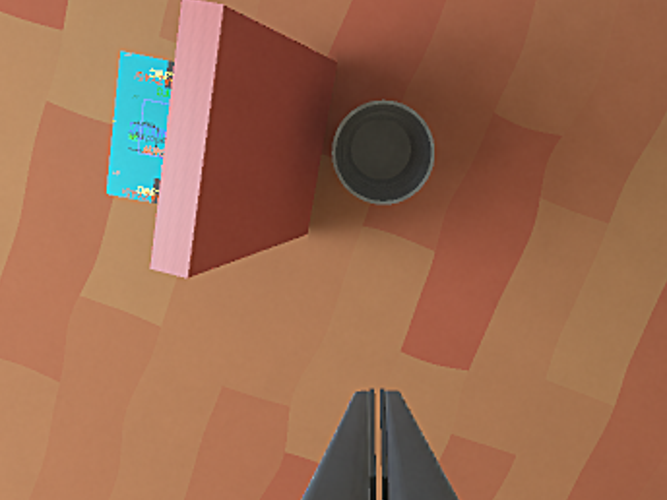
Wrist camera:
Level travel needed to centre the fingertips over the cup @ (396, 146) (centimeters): 3.3
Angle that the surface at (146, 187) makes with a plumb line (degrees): 90
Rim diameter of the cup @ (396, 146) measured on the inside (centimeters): 5.6
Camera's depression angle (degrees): 78
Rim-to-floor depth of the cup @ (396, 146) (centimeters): 5.5
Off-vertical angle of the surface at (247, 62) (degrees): 14
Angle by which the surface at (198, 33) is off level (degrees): 14
